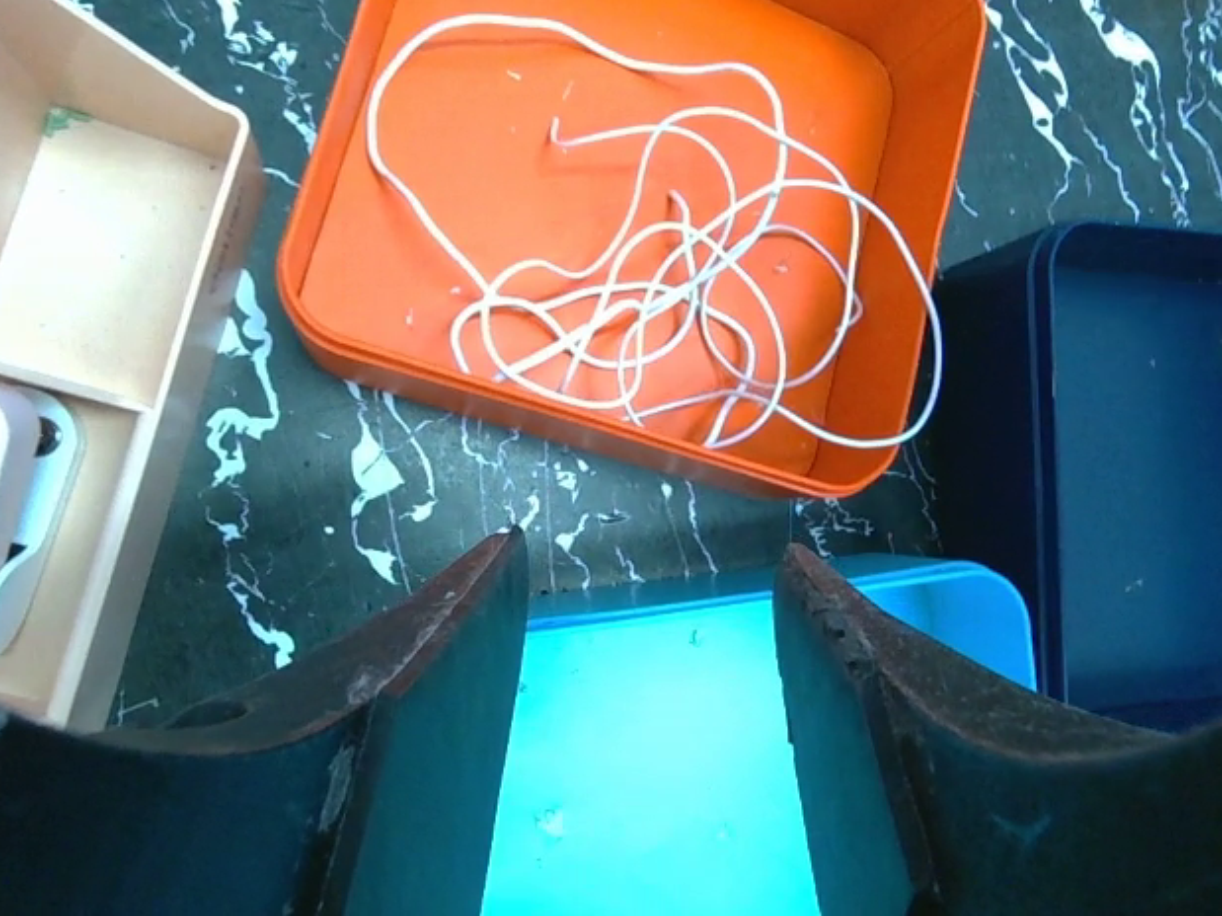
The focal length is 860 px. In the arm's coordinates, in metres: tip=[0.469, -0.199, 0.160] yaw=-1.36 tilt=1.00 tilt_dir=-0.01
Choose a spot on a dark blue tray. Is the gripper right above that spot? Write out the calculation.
Dark blue tray: at (1211, 551)
Where the gripper would land: (516, 538)
Offset right in the picture ≈ 0.303 m
Offset up in the picture ≈ -0.009 m
Picture right, in the arm's axes = (cos(yaw), sin(yaw)) = (cos(-1.36), sin(-1.36)) = (0.209, -0.978)
Picture up, in the arm's axes = (-sin(yaw), cos(yaw)) = (0.978, 0.209)
Move = offset right × picture right + offset up × picture up = 0.303 × (0.209, -0.978) + (-0.009) × (0.978, 0.209) = (0.055, -0.298) m
Goal = tip + move = (0.469, -0.199) + (0.055, -0.298) = (0.524, -0.497) m
Distance to move = √(0.055² + (-0.298)²) = 0.303 m
Lined up (within 0.02 m)? 0.303 ≥ 0.02, so no
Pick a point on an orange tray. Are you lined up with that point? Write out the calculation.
Orange tray: at (861, 36)
Where the gripper would land: (516, 538)
Offset right in the picture ≈ 0.128 m
Offset up in the picture ≈ 0.190 m
Picture right, in the arm's axes = (cos(yaw), sin(yaw)) = (cos(-1.36), sin(-1.36)) = (0.209, -0.978)
Picture up, in the arm's axes = (-sin(yaw), cos(yaw)) = (0.978, 0.209)
Move = offset right × picture right + offset up × picture up = 0.128 × (0.209, -0.978) + 0.190 × (0.978, 0.209) = (0.213, -0.085) m
Goal = tip + move = (0.469, -0.199) + (0.213, -0.085) = (0.682, -0.284) m
Distance to move = √(0.213² + (-0.085)²) = 0.229 m
Lined up (within 0.02 m)? 0.229 ≥ 0.02, so no
